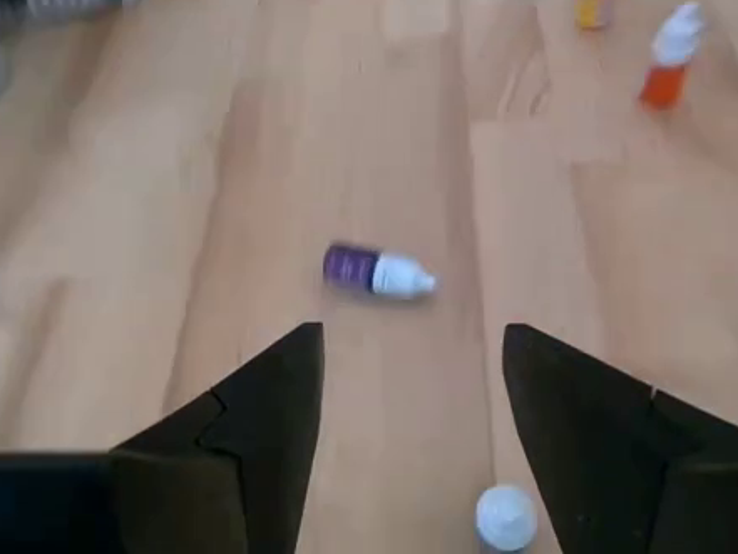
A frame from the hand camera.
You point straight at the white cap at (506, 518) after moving 3.2 centimetres right and 7.4 centimetres down.
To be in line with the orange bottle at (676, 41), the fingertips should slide 13.1 centimetres right.
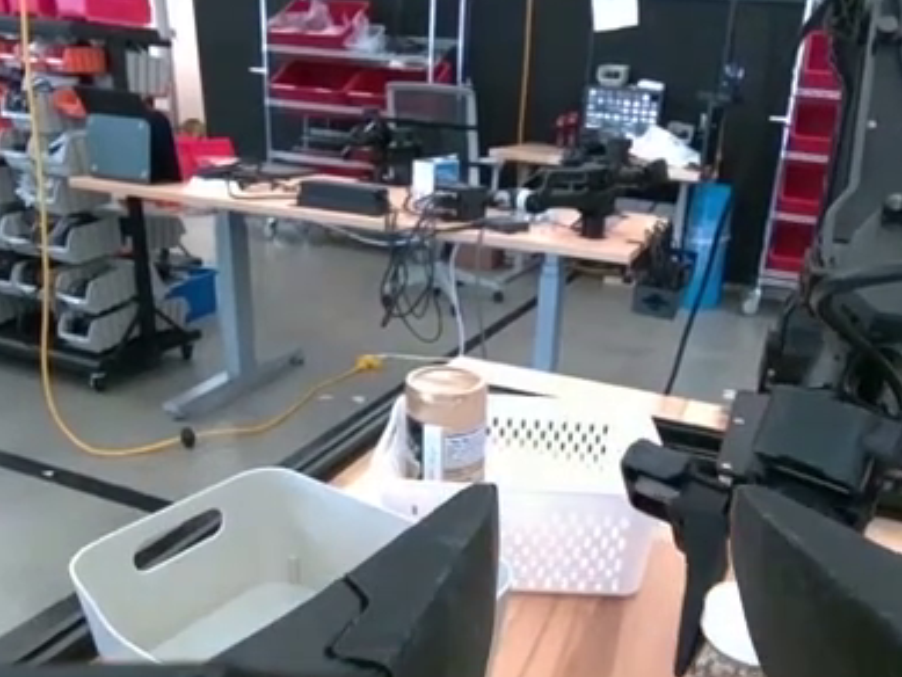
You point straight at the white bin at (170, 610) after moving 22.8 centimetres left and 20.6 centimetres down.
